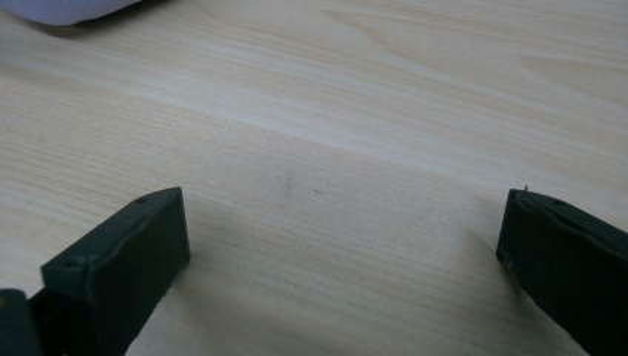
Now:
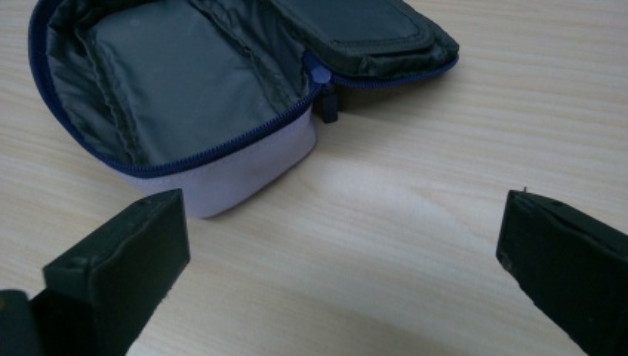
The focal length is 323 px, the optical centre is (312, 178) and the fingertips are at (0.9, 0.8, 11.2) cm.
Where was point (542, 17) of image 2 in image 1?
out of view
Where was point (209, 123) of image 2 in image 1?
out of view
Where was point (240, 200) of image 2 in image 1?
[107, 13]
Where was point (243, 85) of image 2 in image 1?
out of view
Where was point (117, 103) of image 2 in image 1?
out of view
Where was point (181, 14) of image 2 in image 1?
out of view
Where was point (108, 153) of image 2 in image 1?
out of view
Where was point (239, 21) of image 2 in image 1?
out of view
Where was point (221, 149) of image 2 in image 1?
out of view
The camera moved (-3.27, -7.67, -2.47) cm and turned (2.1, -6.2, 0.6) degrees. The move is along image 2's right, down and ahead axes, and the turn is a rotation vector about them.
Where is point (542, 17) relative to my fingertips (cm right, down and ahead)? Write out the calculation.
Match in image 1: out of view, so can't triangulate
Estimated depth ≈ 22.9 cm
Right of the camera ≈ 16.5 cm
Down from the camera ≈ -11.6 cm
Offset = (right, down, depth) − fingertips = (16.5, -11.6, 22.9) − (0.9, 0.8, 11.2) = (15.6, -12.4, 11.7) cm
If I closed now, would that point be between the fingertips? no
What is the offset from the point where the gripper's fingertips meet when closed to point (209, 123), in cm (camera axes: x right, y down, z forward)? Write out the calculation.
Match in image 1: out of view, so can't triangulate
Estimated depth ≈ 20.0 cm
Right of the camera = (x − centre x) × depth ÷ focal length = (209 − 312) × 20.0 ÷ 323 = -6.4 cm
Down from the camera = (y − centre y) × depth ÷ focal length = (123 − 178) × 20.0 ÷ 323 = -3.4 cm
Offset = (right, down, depth) − fingertips = (-6.4, -3.4, 20.0) − (0.9, 0.8, 11.2) = (-7.3, -4.2, 8.8) cm
If I closed now, would that point be between the fingertips? no
